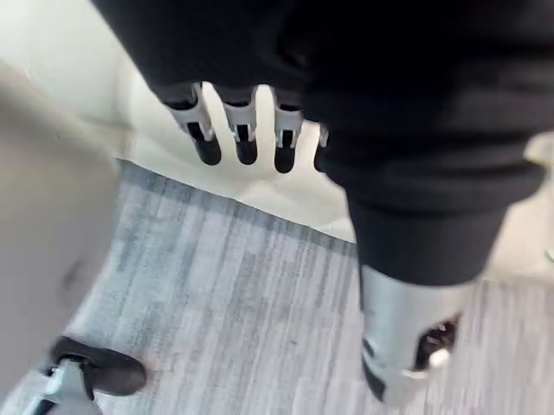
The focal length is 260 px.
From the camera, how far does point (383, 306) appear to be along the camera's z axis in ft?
0.250

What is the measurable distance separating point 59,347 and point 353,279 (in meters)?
0.689

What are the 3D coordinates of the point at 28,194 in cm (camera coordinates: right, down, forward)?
(-17.8, -1.5, 18.2)

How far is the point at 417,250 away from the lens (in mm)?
64

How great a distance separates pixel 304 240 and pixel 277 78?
0.667m

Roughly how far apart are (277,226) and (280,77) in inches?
24.89

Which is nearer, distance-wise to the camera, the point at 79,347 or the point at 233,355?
the point at 79,347

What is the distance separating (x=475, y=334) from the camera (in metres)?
0.898

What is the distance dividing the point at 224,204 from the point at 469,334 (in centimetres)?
93.4

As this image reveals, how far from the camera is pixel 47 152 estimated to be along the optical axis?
0.200 m

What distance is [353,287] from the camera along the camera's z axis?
0.771 meters

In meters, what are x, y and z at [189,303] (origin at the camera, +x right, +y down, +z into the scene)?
(-0.214, 0.198, 0.591)

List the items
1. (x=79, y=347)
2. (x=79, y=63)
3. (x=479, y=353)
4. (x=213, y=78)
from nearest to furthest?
1. (x=213, y=78)
2. (x=79, y=63)
3. (x=79, y=347)
4. (x=479, y=353)

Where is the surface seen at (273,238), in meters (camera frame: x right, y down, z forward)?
(-0.026, 0.059, 0.685)

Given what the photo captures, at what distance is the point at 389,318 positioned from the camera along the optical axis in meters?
0.077

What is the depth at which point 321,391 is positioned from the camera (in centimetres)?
70.5

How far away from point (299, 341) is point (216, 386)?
22.4 centimetres

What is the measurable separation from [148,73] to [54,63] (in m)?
0.281

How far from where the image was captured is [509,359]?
937 mm

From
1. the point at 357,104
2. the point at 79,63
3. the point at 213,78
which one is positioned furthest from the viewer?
the point at 79,63

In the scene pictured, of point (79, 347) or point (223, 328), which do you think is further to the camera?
point (223, 328)

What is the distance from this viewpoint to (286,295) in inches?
27.02

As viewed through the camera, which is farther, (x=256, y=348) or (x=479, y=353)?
(x=479, y=353)
